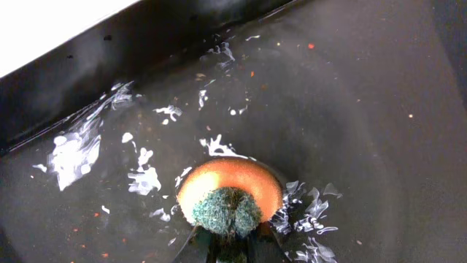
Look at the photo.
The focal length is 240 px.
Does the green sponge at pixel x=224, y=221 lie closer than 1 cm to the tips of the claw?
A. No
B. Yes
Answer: A. No
